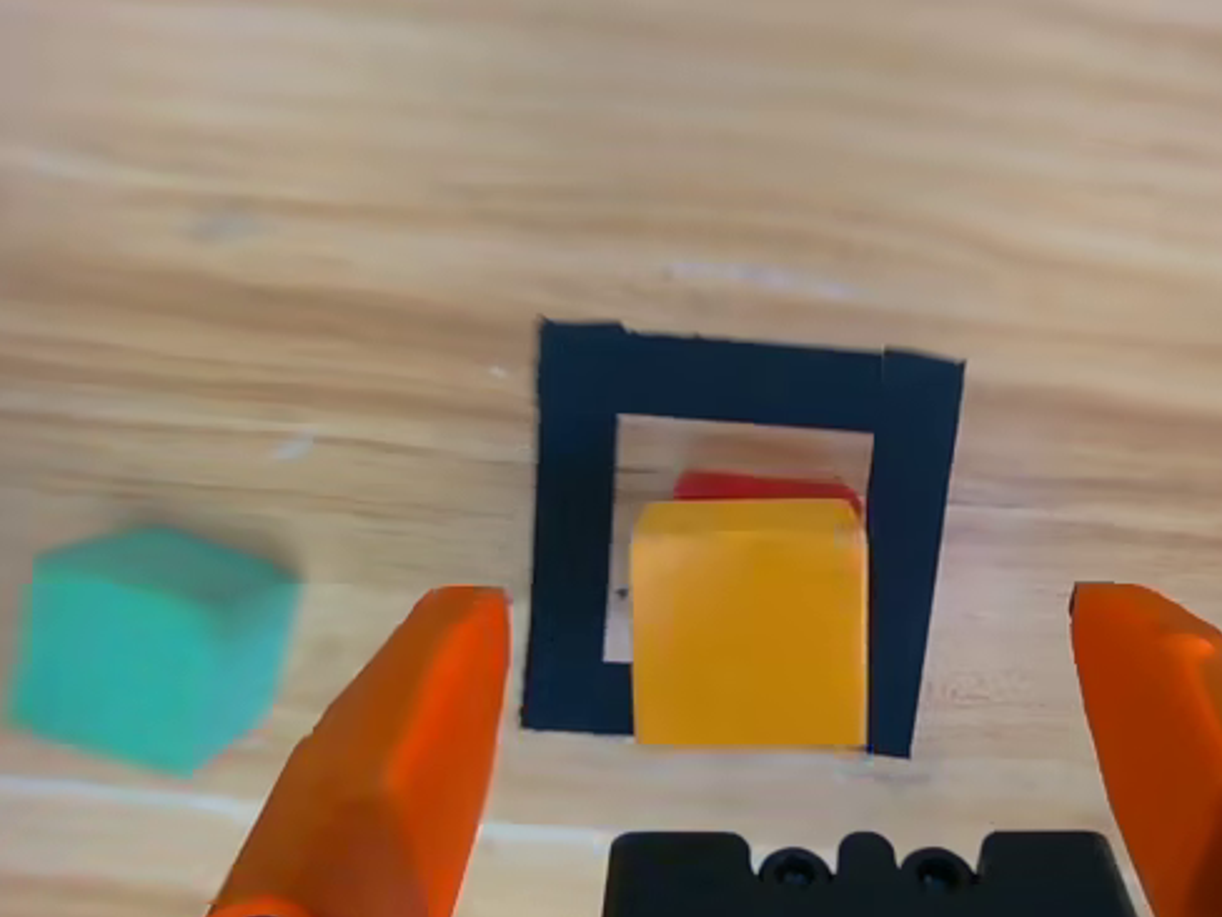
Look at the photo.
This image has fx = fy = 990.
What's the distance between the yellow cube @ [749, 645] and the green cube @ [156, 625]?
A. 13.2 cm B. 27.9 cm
A
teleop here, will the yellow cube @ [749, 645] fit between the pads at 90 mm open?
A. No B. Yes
B
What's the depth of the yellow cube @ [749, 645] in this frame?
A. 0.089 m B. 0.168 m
B
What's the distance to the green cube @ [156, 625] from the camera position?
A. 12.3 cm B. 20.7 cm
B
